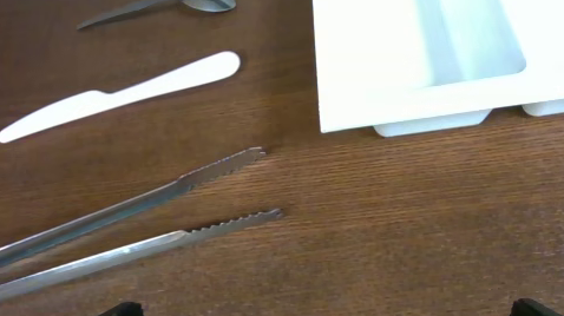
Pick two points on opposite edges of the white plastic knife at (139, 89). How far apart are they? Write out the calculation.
Actual size ≈ 17.4 cm
Endpoints: (2, 130), (240, 60)
Size in pixels = √((240 − 2)² + (130 − 60)²) = 248 px
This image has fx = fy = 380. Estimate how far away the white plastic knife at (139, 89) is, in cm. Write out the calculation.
Distance from the camera = focal length × actual size ÷ size in pixels = 380 × 17.4 ÷ 248 = 26.7 cm
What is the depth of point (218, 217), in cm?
20.6
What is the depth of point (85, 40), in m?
0.30
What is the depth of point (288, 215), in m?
0.20
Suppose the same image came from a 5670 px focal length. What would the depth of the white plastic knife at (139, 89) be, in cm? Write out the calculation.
Distance from the camera = focal length × actual size ÷ size in pixels = 5670 × 17.4 ÷ 248 = 397.8 cm
